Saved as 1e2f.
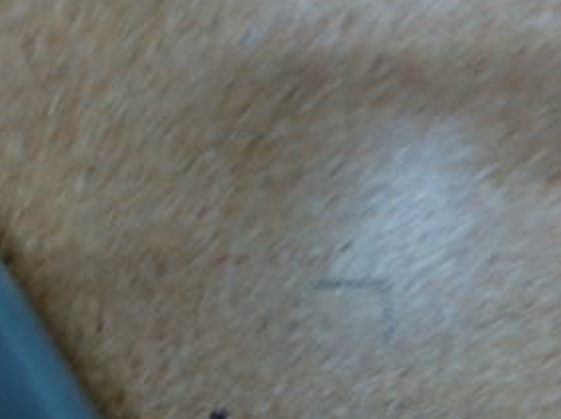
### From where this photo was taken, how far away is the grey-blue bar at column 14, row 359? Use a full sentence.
From the lens, the grey-blue bar at column 14, row 359 is about 118 millimeters away.

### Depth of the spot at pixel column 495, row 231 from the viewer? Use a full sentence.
The z-distance from the camera to the spot at pixel column 495, row 231 is 124 millimeters.

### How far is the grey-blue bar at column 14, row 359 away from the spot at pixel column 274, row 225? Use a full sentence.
As the crow flies, the grey-blue bar at column 14, row 359 to the spot at pixel column 274, row 225 is 57 millimeters.

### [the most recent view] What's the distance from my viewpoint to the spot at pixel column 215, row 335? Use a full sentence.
Seen from the camera, the spot at pixel column 215, row 335 lies at a depth of 136 millimeters.

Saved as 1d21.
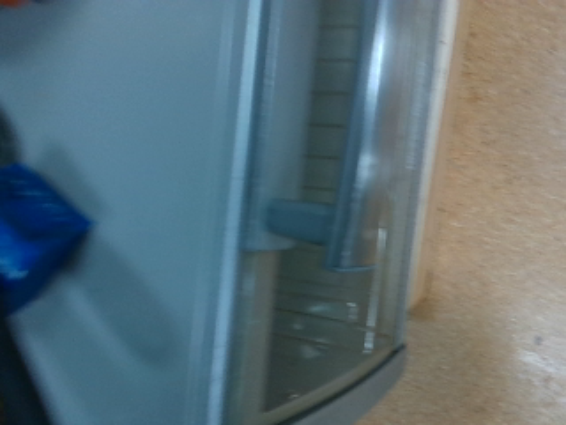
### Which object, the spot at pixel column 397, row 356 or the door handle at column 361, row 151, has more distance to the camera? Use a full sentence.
Of the spot at pixel column 397, row 356 and the door handle at column 361, row 151, the one sitting further away is the spot at pixel column 397, row 356.

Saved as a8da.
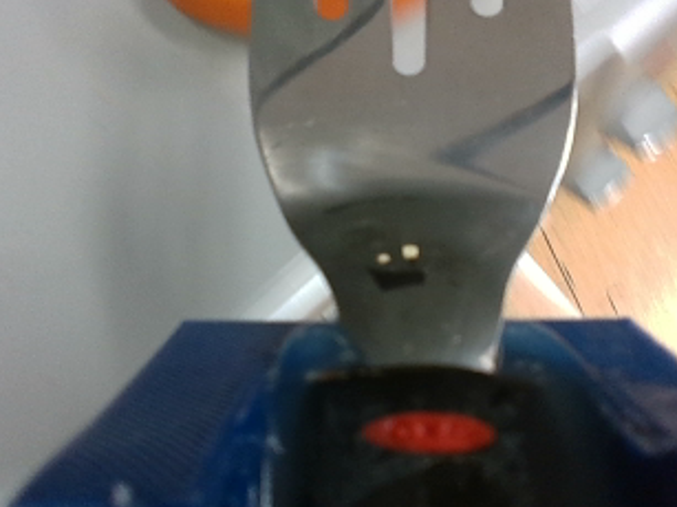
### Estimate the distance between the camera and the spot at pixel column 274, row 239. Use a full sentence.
By my estimate, the spot at pixel column 274, row 239 is 220 millimeters from the camera.

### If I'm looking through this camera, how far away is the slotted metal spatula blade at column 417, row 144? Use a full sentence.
The slotted metal spatula blade at column 417, row 144 has a depth from the camera of 92 millimeters.

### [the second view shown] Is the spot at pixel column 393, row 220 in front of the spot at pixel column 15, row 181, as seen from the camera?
no

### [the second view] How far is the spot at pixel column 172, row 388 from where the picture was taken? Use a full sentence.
In camera coordinates, the spot at pixel column 172, row 388 has a depth of 211 millimeters.

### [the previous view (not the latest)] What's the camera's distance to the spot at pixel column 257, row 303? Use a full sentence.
The spot at pixel column 257, row 303 is at a depth of 212 millimeters.

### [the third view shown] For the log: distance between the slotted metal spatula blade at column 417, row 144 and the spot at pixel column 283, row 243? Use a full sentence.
From the slotted metal spatula blade at column 417, row 144 to the spot at pixel column 283, row 243 it is 131 millimeters.

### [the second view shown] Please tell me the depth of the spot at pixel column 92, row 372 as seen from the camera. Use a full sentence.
The camera sees the spot at pixel column 92, row 372 at a depth of 227 millimeters.

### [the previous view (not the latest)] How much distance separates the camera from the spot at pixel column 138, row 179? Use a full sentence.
From the lens, the spot at pixel column 138, row 179 is about 217 millimeters away.

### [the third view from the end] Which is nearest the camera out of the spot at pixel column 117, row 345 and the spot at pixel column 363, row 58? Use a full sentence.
Of the spot at pixel column 117, row 345 and the spot at pixel column 363, row 58, the lower depth value goes to the spot at pixel column 363, row 58.

